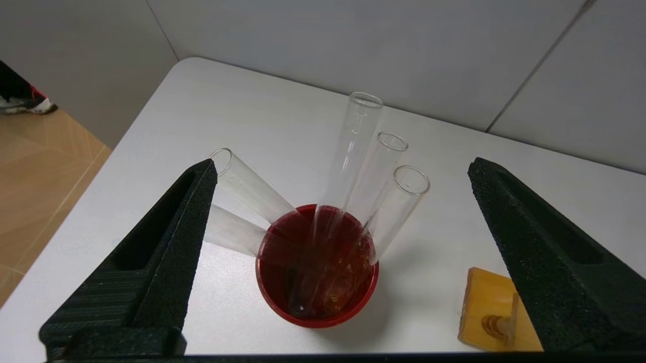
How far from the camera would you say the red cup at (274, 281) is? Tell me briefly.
Close to 0.233 m.
